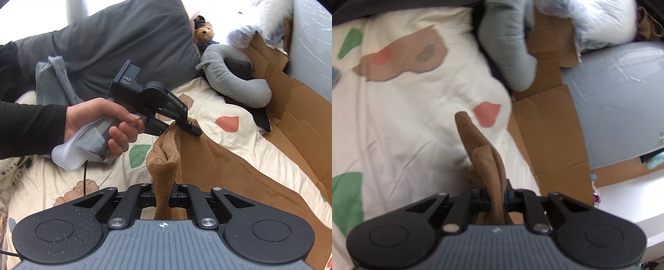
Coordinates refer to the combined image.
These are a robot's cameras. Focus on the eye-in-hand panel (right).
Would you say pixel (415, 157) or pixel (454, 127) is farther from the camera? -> I'd go with pixel (454, 127).
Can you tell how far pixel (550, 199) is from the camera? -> Estimated at 8.5 centimeters.
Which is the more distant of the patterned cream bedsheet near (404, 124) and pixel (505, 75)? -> That would be pixel (505, 75).
